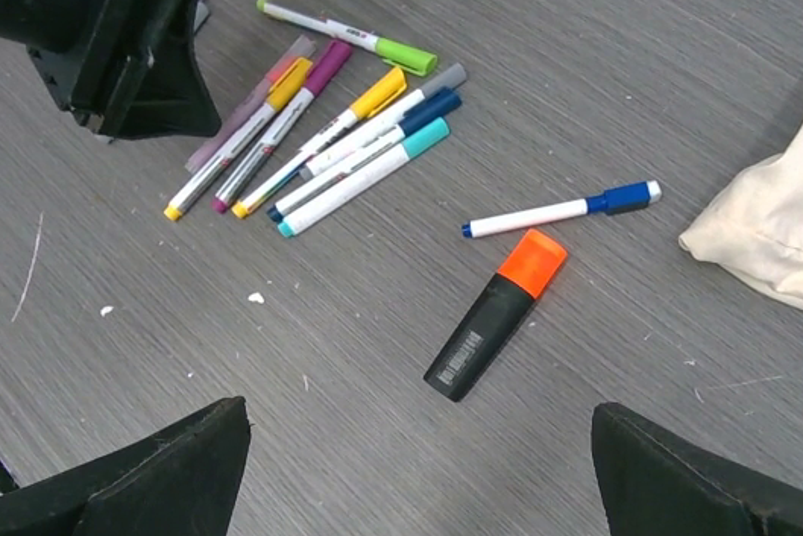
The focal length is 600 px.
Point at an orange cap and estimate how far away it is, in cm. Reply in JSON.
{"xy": [532, 260], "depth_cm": 33.2}
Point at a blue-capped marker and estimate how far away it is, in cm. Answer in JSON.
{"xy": [624, 199], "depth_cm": 33.3}
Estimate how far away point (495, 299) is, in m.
0.331
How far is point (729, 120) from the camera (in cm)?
34.5
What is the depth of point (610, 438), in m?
0.135
